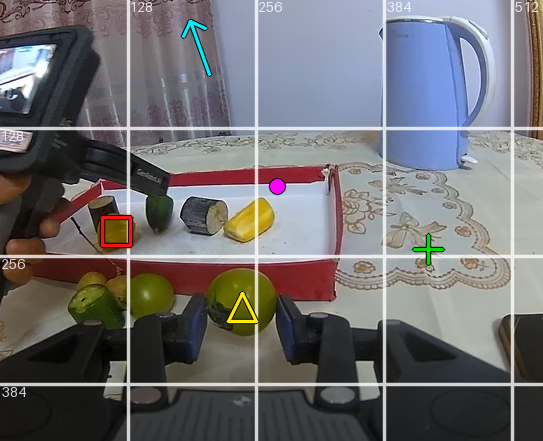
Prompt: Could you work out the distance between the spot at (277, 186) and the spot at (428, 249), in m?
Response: 0.193 m

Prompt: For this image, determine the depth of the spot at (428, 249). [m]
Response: 0.277 m

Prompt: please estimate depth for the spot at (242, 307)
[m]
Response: 0.133 m

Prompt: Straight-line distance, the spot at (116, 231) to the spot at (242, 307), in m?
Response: 0.234 m

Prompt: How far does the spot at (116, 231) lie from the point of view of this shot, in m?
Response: 0.313 m

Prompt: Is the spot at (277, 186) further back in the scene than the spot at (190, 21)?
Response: nope

